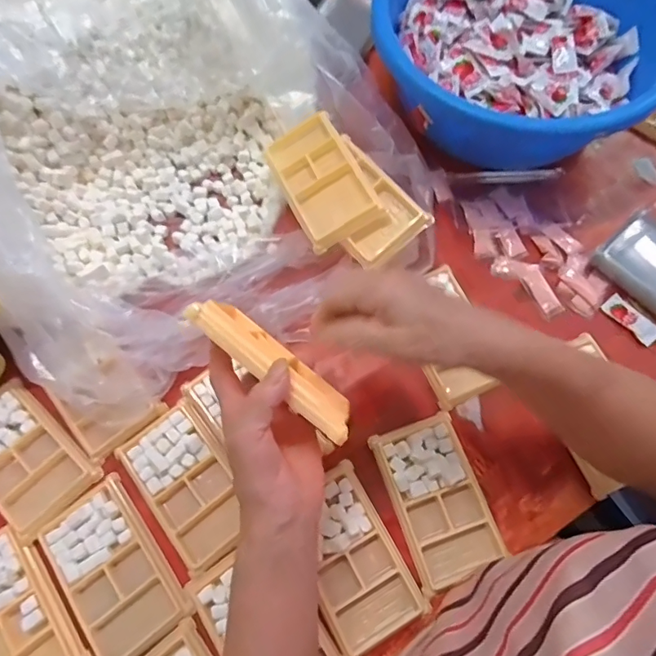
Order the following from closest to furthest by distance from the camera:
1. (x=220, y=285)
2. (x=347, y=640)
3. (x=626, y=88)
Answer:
(x=347, y=640), (x=220, y=285), (x=626, y=88)

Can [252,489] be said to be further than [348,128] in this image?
No

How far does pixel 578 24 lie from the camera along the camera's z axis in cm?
54.2

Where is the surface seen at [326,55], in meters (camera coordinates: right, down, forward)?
(-0.001, -0.279, 0.470)

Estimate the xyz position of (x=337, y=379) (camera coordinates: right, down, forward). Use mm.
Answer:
(9, 51, 453)

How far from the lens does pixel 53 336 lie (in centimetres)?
40.4

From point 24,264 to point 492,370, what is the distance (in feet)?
1.258

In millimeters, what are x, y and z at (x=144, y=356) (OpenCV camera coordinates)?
(-172, 27, 429)

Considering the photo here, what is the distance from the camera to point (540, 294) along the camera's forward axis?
1.584 ft

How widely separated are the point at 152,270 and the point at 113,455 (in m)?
0.191

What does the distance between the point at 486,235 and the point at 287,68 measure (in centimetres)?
28.0

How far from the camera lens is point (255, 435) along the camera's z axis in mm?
290

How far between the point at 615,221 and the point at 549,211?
0.231 ft

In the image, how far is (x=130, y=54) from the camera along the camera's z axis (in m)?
0.485

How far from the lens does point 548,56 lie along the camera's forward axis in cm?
53.6

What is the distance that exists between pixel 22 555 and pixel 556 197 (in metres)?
0.638

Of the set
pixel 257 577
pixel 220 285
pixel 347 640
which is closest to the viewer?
pixel 257 577

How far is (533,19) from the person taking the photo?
21.74 inches

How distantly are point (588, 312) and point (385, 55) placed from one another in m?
0.335

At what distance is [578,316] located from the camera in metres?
0.474

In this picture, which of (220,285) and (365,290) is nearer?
(365,290)

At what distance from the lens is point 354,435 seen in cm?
43.5

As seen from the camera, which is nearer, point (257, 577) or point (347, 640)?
point (257, 577)
